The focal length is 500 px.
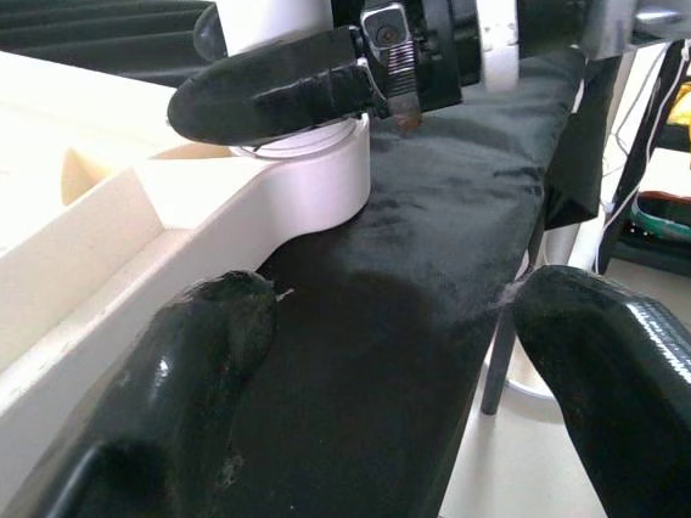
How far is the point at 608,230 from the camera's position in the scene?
2.707 feet

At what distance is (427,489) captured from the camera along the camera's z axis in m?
0.13

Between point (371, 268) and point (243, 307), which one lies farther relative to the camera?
point (371, 268)

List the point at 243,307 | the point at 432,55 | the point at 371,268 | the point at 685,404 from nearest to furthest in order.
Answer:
1. the point at 685,404
2. the point at 243,307
3. the point at 432,55
4. the point at 371,268

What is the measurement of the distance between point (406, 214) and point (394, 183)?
0.081 ft

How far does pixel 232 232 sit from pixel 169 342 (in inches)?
4.20

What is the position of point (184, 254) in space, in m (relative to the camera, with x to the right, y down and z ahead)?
(-0.049, -0.001, 0.150)

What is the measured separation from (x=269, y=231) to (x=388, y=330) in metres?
0.06

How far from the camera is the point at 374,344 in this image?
0.17 m

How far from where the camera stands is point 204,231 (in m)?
0.16

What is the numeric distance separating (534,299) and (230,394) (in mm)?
56

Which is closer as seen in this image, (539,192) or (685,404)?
(685,404)

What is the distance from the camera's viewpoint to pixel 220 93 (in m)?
0.15

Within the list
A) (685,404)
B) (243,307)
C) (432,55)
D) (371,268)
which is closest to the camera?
(685,404)

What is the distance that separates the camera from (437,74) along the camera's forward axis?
5.71 inches

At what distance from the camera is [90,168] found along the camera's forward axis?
8.88 inches

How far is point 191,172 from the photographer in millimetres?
182

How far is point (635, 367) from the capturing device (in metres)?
0.07

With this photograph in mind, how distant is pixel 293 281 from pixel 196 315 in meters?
0.12

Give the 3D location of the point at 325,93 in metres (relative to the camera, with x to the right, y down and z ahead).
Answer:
(-0.006, -0.049, 0.146)

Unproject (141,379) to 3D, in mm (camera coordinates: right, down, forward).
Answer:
(-25, 15, 62)

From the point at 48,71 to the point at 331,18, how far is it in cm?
15.1

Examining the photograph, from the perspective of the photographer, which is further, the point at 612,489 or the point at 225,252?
the point at 225,252
